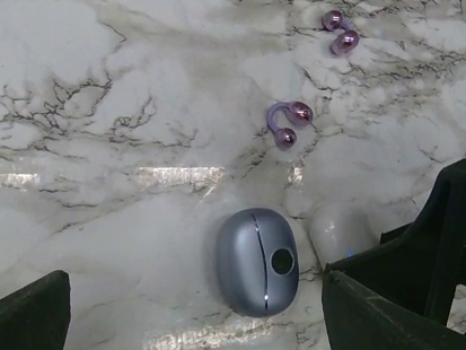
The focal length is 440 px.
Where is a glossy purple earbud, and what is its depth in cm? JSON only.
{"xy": [333, 20], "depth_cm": 29.3}
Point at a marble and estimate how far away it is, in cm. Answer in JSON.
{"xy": [60, 105], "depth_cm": 23.4}
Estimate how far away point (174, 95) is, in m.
0.258
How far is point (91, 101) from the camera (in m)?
0.240
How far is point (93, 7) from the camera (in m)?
0.242
